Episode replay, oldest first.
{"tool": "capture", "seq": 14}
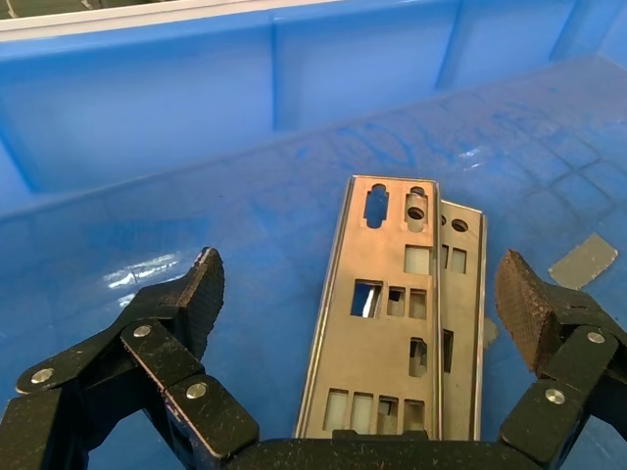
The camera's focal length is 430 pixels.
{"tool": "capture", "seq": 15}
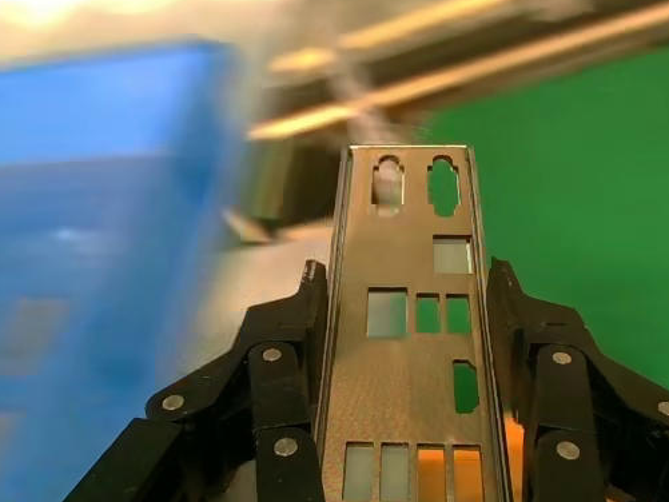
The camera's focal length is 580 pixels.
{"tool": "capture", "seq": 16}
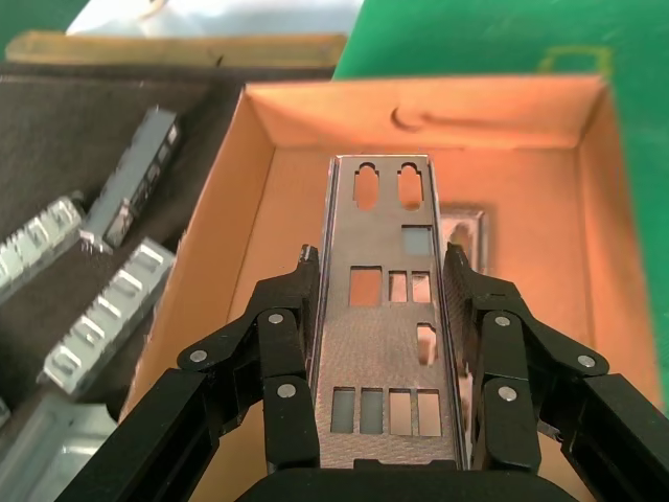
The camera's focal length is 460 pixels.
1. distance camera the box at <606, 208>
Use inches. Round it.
Along the camera's viewing axis, the box at <606, 208> is 7 inches out.
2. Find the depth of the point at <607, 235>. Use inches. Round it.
Judging by eye, the point at <607, 235> is 7 inches from the camera.
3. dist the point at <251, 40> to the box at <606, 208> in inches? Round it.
Going straight from the point at <251, 40> to the box at <606, 208> covers 15 inches.
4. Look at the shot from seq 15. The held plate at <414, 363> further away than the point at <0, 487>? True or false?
False
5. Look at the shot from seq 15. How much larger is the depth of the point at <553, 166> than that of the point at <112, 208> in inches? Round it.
The depth of the point at <553, 166> exceeds that of the point at <112, 208> by 11 inches.
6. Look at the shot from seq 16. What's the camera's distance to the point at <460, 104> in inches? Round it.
Judging by eye, the point at <460, 104> is 9 inches from the camera.
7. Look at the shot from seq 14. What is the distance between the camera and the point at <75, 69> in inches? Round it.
The estimated depth of the point at <75, 69> from the camera is 8 inches.
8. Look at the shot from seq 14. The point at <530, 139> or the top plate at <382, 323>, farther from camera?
Out of the point at <530, 139> and the top plate at <382, 323>, the one further from the camera is the point at <530, 139>.
